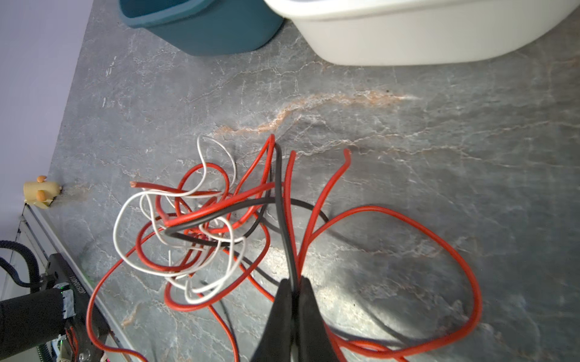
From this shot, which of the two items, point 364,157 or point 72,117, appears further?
point 72,117

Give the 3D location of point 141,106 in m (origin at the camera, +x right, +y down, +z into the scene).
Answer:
(-0.206, -0.085, 0.274)

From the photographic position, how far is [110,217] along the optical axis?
0.916ft

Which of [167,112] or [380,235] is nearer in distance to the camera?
[380,235]

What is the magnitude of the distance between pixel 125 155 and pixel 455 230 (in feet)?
1.197

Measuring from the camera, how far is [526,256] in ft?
0.324

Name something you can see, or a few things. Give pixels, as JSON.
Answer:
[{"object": "black length", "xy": [279, 194]}]

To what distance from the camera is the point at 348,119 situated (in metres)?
0.145

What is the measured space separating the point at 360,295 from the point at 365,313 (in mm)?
10

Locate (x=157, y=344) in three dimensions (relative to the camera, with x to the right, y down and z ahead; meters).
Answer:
(-0.141, 0.166, 0.210)

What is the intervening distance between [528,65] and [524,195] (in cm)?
6.4

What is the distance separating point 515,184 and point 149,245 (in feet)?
1.034

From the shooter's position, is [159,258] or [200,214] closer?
[200,214]

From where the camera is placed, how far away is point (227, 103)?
0.201 m

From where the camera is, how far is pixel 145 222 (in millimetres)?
242

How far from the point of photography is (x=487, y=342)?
0.102 metres

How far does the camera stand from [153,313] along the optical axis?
218 mm

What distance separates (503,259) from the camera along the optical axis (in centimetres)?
10.2
